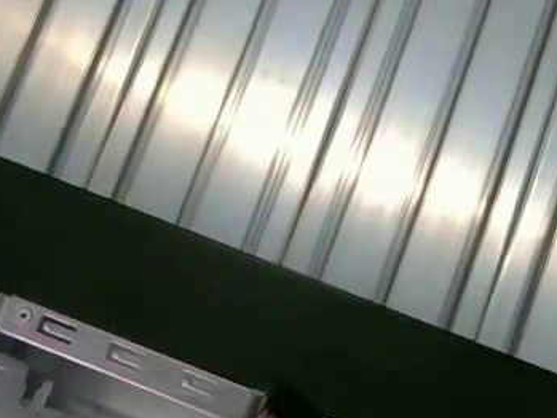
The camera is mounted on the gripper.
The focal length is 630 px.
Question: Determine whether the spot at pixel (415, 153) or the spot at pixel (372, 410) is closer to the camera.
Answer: the spot at pixel (372, 410)

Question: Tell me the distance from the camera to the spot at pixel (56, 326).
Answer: roughly 7.2 inches

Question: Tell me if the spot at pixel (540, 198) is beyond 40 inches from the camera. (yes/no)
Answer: no

